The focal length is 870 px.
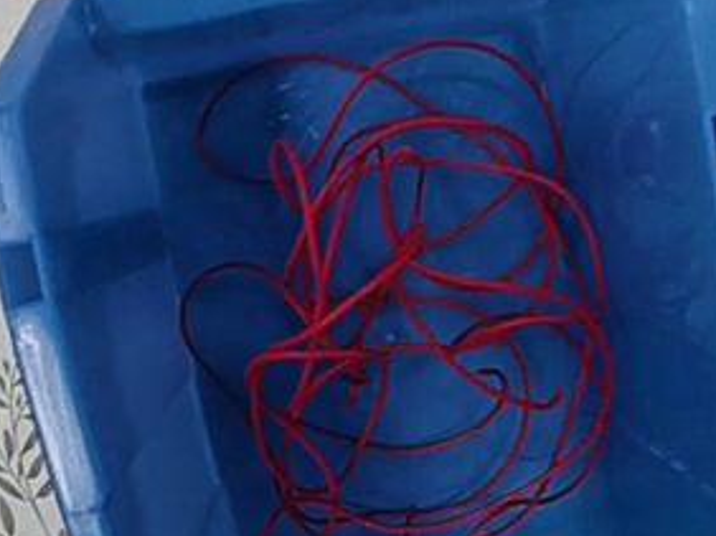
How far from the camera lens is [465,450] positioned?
27.6 cm

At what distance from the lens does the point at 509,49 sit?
25.9 centimetres

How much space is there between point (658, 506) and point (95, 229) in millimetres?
168

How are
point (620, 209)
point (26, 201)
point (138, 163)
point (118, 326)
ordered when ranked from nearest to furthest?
point (26, 201) < point (118, 326) < point (620, 209) < point (138, 163)

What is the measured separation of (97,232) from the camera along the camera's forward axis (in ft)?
0.632

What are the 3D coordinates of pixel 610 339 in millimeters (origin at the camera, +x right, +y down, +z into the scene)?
(74, 21, 248)

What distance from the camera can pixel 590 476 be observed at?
277mm

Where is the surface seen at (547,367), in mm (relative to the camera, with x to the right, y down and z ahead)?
(61, 32, 273)

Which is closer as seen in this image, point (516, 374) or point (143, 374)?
point (143, 374)

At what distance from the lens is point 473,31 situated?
256mm

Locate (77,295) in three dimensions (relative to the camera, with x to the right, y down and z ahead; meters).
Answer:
(-0.058, 0.006, 0.172)

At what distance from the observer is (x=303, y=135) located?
0.860 ft

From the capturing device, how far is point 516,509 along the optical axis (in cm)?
27.8

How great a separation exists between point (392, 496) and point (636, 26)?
0.551 ft

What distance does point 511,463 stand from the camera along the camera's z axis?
277 mm

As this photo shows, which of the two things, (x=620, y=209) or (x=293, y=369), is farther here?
(x=293, y=369)

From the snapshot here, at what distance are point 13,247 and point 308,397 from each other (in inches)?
5.25

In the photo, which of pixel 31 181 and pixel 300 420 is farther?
pixel 300 420

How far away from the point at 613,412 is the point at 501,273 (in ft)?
0.184

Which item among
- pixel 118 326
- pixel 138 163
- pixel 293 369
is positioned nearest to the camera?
pixel 118 326

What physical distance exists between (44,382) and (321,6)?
4.64 inches

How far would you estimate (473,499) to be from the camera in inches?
10.91

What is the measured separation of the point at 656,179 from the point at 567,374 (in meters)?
0.100
